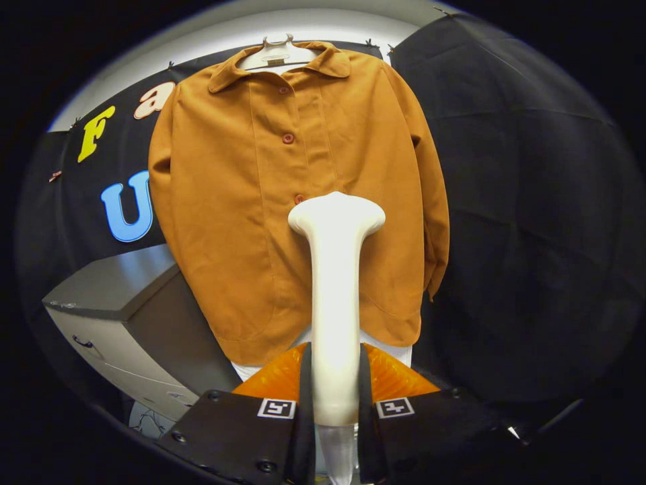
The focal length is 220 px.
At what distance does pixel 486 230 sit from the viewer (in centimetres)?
51.4

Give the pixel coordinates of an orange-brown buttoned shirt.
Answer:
(278, 203)

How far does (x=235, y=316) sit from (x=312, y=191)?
0.23 m

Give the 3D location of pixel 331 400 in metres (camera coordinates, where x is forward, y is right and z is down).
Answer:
(0.088, 0.003, 0.096)

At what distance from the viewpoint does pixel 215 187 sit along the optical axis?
0.27m

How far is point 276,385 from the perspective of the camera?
8.1cm

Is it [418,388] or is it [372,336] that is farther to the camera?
[372,336]

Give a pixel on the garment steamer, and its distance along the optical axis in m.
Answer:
(336, 296), 0.132 m

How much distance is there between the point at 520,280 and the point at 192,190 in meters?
0.75

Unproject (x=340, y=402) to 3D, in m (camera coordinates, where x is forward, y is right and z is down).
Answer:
(0.087, 0.007, 0.097)

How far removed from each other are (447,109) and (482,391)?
3.969ft

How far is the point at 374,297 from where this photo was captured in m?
0.32

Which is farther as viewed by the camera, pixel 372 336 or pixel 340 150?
pixel 372 336

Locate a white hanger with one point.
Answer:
[276,54]

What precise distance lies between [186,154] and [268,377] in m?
0.34

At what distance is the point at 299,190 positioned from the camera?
28.2 centimetres

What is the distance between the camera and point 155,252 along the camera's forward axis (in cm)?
35.7

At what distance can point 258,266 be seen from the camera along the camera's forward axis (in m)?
0.29

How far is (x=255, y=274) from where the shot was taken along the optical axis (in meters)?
0.29

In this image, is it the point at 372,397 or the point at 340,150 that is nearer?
the point at 372,397
